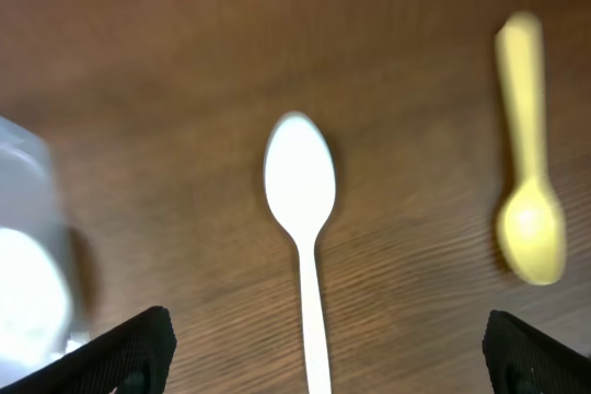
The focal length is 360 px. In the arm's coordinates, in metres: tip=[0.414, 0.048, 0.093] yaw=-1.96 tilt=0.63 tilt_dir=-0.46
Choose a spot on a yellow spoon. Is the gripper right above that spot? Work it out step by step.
Yellow spoon: pixel (533, 219)
Spot straight below the gripper: (319, 297)
Error right in the picture: about 0.117 m
Error up in the picture: about 0.042 m
Picture right, in the arm's axes = (cos(yaw), sin(yaw)) = (cos(-1.96), sin(-1.96)) = (-0.379, -0.925)
Picture up, in the arm's axes = (-sin(yaw), cos(yaw)) = (0.925, -0.379)
Move = error right * picture right + error up * picture up = 0.117 * (-0.379, -0.925) + 0.042 * (0.925, -0.379) = (-0.005, -0.124) m
Target = tip + move = (0.414, 0.048) + (-0.005, -0.124) = (0.409, -0.076) m
Distance to move = sqrt((-0.005)^2 + (-0.124)^2) = 0.124 m
Lined up (within 0.02 m)? 0.124 >= 0.02, so no
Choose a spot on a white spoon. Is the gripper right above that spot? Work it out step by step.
White spoon: pixel (300, 187)
Spot straight below the gripper: (319, 297)
Error right in the picture: about -0.011 m
Error up in the picture: about 0.058 m
Picture right, in the arm's axes = (cos(yaw), sin(yaw)) = (cos(-1.96), sin(-1.96)) = (-0.379, -0.925)
Picture up, in the arm's axes = (-sin(yaw), cos(yaw)) = (0.925, -0.379)
Move = error right * picture right + error up * picture up = -0.011 * (-0.379, -0.925) + 0.058 * (0.925, -0.379) = (0.058, -0.012) m
Target = tip + move = (0.414, 0.048) + (0.058, -0.012) = (0.472, 0.036) m
Distance to move = sqrt(0.058^2 + (-0.012)^2) = 0.059 m
Lined up (within 0.02 m)? 0.059 >= 0.02, so no
